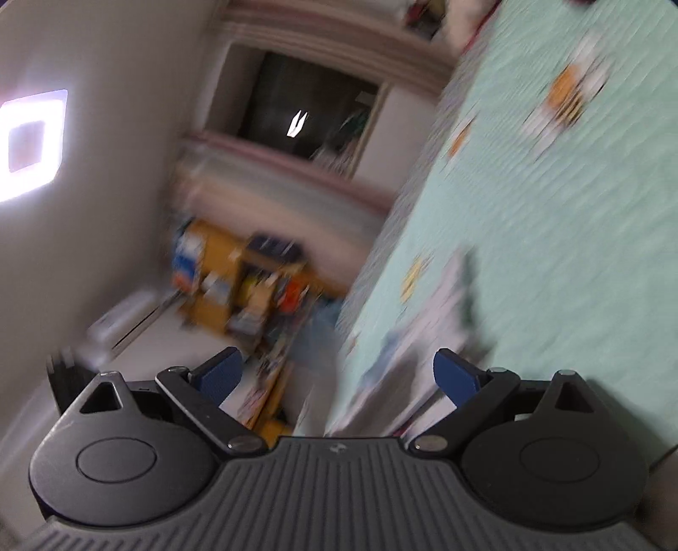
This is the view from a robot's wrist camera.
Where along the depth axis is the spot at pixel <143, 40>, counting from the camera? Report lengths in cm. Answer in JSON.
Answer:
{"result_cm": 141.0}
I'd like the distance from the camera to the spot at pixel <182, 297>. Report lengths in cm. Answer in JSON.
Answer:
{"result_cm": 291.2}
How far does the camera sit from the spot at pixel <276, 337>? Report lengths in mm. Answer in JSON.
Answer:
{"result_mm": 2729}
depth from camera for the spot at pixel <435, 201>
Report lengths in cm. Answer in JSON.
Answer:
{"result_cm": 55.5}
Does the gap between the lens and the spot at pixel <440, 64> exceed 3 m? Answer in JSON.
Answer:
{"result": false}
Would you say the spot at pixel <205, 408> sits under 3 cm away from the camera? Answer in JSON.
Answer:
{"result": false}
